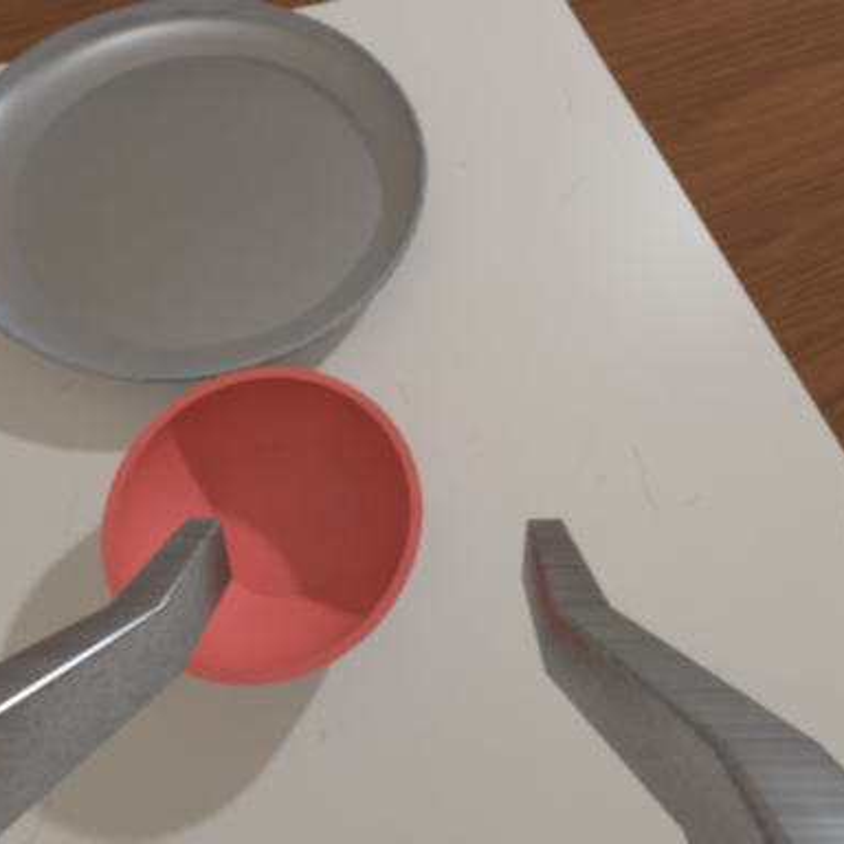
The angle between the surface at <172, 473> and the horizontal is 54°.
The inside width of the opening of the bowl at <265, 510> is 0.08 metres.
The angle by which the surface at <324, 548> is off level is 0°.
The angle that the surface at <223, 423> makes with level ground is 55°.
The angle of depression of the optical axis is 72°.
